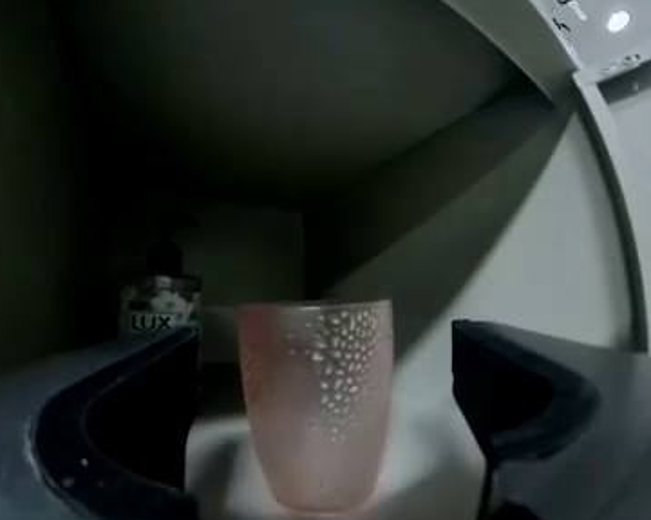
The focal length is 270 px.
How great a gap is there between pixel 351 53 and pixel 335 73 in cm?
1.9

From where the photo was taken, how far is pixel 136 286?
19.2 centimetres

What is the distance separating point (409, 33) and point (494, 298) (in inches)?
7.23

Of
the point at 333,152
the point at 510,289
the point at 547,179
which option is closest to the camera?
the point at 547,179

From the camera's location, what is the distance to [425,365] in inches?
9.30

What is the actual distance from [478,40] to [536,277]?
152 millimetres

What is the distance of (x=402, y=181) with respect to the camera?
0.259 m

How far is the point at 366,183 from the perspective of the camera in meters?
0.310

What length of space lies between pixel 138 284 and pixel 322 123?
19.5 centimetres

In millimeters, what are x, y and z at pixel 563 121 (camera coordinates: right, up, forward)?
(153, 79, 125)

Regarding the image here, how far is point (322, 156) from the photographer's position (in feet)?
0.830

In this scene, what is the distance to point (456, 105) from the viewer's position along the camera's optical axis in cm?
17.6

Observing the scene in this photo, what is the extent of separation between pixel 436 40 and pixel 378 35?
0.035 metres

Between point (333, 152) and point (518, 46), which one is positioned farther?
point (333, 152)

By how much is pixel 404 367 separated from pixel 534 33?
272 millimetres

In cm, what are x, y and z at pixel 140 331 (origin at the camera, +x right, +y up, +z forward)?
(-13.6, -5.9, 18.5)

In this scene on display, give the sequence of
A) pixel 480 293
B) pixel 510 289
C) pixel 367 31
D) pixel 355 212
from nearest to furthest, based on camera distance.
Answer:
pixel 367 31, pixel 510 289, pixel 480 293, pixel 355 212

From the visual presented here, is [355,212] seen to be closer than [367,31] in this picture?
No

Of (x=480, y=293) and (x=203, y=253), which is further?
(x=203, y=253)

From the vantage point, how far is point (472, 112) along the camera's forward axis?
0.597 ft

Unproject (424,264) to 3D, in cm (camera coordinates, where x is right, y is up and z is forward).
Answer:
(8.8, -0.6, 23.9)

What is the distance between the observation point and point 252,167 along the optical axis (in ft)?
0.899

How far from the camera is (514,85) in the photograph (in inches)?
5.83
